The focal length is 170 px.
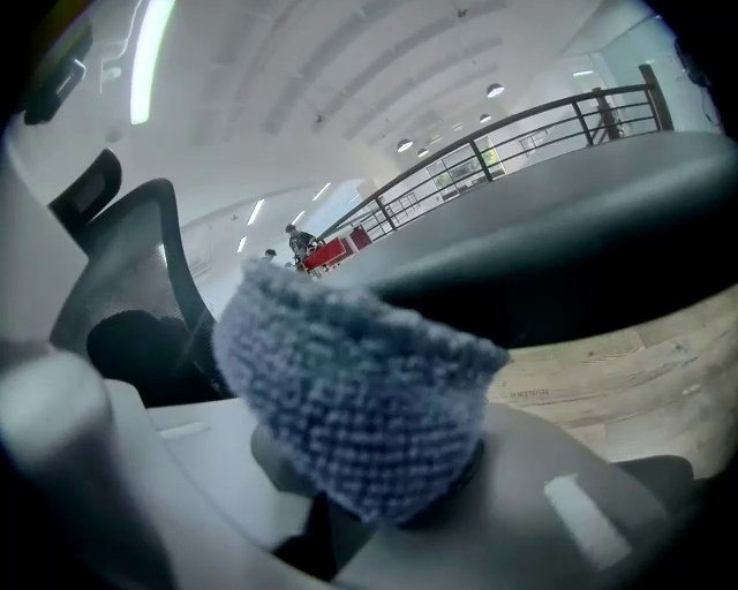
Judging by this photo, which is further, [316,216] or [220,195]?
[316,216]

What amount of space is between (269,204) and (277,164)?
0.772 m

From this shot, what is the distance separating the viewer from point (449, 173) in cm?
193.1

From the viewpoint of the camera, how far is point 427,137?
331.8 centimetres

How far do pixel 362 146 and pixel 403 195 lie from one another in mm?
2580

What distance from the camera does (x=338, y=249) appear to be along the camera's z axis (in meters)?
2.260

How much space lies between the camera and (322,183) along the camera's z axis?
3.287 meters

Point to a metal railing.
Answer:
(519, 126)

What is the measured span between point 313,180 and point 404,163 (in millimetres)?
2614

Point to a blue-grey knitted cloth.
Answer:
(358, 403)

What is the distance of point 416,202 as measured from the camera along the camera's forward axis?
2272mm

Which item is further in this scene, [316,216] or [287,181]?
[316,216]

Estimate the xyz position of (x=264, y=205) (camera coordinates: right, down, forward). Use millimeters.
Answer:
(-2046, -1692, 2842)

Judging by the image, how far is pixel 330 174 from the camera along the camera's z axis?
3.351 meters

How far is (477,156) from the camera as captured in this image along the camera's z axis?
1.557 meters

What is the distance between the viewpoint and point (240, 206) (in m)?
2.169

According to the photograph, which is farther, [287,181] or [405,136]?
[405,136]

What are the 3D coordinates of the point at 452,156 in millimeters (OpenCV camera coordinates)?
(1064, -1795, 1801)

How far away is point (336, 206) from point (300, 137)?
171.8 cm
